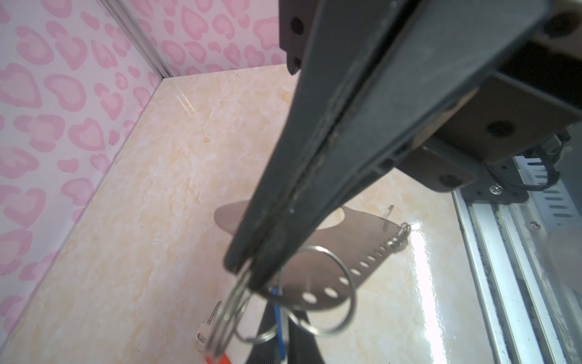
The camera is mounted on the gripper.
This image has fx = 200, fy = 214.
In this image, is the surface at x=260, y=35 over 0.2m away from the camera? Answer yes or no.
Answer: Yes
Measure how much further back the surface at x=452, y=324 is relative to the surface at x=515, y=117.
Answer: 0.176m.
I'd like the distance from the camera to the surface at x=489, y=206.
Answer: Somewhere near 0.287m.
Could you estimate how far the surface at x=111, y=128 is from the camera?
Answer: About 0.533m from the camera.
Can you tell how far the surface at x=129, y=141 is from the camera?
Answer: About 0.531m.
